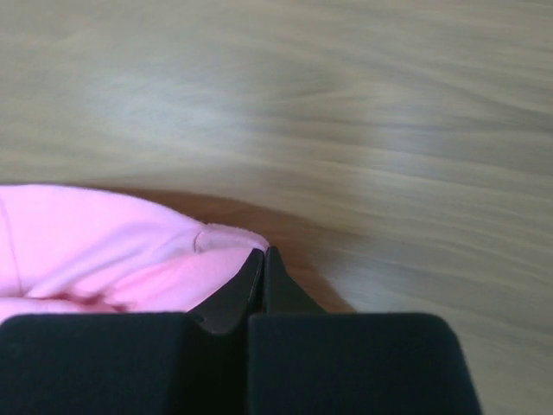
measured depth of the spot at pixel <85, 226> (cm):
20.0
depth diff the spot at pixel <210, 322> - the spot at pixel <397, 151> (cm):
-10.1
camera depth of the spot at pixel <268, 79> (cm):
17.7
